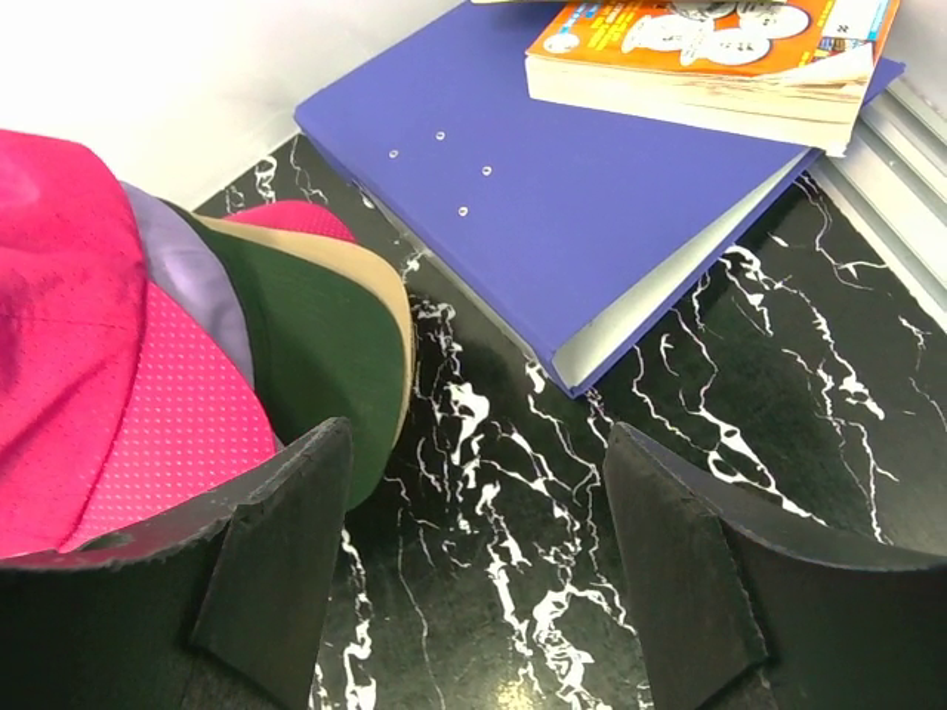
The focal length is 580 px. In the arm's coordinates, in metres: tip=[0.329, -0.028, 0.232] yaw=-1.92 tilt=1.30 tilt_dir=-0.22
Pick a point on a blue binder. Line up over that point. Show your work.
Blue binder: pixel (592, 193)
Spot straight below the gripper: (640, 527)
Error right in the image ≈ 0.006 m (measured in the arm's xy plane; from this camera angle, the point appears left of the landing spot)
Error up in the image ≈ 0.184 m
Image right, in the arm's axes = (cos(yaw), sin(yaw)) = (cos(-1.92), sin(-1.92)) = (-0.342, -0.940)
Image up, in the arm's axes = (-sin(yaw), cos(yaw)) = (0.940, -0.342)
Move = error right × image right + error up × image up = 0.006 × (-0.342, -0.940) + 0.184 × (0.940, -0.342) = (0.171, -0.069) m
New position = tip + move = (0.329, -0.028) + (0.171, -0.069) = (0.500, -0.097) m
Distance to move = √(0.171² + (-0.069)²) = 0.184 m
Already lined up (within 0.02 m)? 0.184 ≥ 0.02, so no
